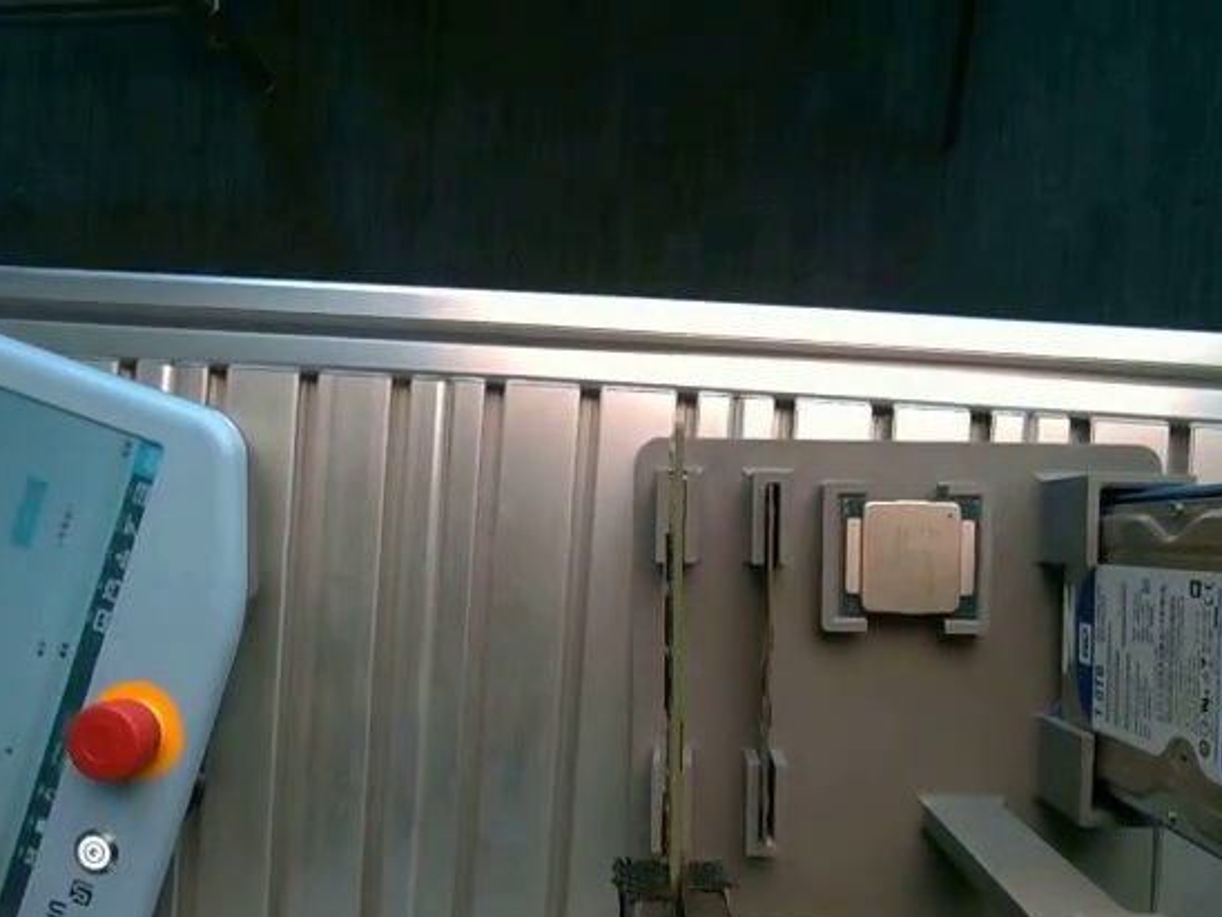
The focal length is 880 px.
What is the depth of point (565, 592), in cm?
36.4
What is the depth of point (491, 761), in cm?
36.5
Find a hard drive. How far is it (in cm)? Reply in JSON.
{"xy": [1205, 636], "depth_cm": 25.1}
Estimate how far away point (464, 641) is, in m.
0.366
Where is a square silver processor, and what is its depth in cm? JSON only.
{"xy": [913, 567], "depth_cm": 33.7}
